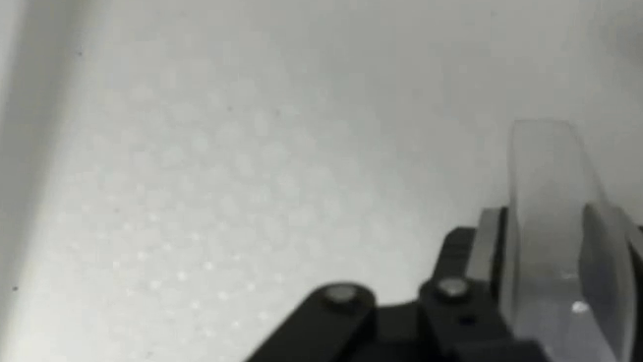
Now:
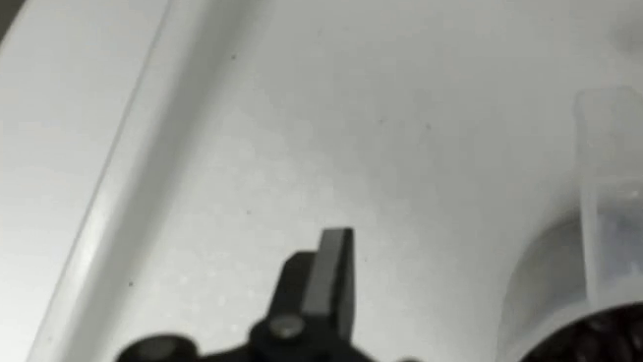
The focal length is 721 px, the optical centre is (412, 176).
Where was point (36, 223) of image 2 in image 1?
out of view
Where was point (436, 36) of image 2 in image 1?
[271, 18]
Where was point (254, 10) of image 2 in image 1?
[92, 3]
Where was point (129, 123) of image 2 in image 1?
out of view
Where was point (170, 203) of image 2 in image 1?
[39, 203]
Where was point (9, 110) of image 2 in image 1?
out of view
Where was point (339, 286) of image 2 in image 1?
on the gripper
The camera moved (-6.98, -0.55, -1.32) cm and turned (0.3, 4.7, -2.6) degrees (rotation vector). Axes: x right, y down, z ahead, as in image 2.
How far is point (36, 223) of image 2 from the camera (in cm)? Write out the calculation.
Same point in image 1: out of view, so can't triangulate
Estimated depth ≈ 28.3 cm
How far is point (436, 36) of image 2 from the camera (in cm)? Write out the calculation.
Same point in image 1: (271, 18)
Lens distortion: small
With the camera's turn undone = (271, 18) rotated by (-0.3, -4.7, 2.6) degrees = (216, 11)
Disparity in x = 216 - 436 = -220 px
Pixels from centre = 216 - 412 = -196 px
Depth = (focal length × move right - pixels from centre × move ahead) / disparity = (721 × (-6.98) - (-196) × (-1.32)) / (-220) = (-5032.58 - 258.72) / (-220) = -5291.3 / (-220) = 24.1 cm
